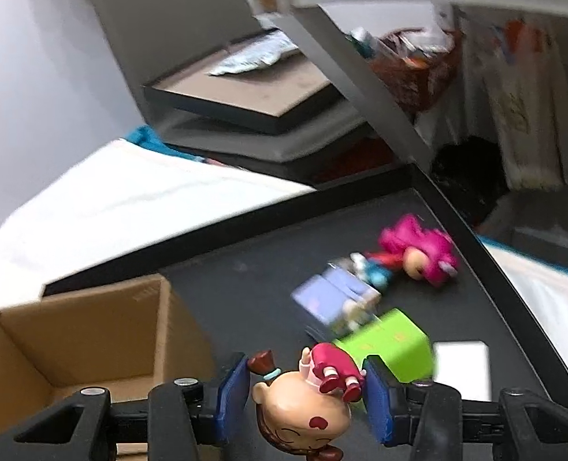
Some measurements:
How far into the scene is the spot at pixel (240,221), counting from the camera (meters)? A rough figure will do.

Around 0.39 meters.

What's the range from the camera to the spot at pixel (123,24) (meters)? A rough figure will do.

Around 0.77 meters.

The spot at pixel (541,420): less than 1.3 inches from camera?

No.

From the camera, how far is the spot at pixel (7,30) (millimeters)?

Around 1174 millimeters.

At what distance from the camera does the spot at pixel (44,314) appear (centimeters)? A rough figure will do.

Around 26 centimeters.

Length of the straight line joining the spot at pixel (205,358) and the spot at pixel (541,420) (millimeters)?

Around 234 millimeters.

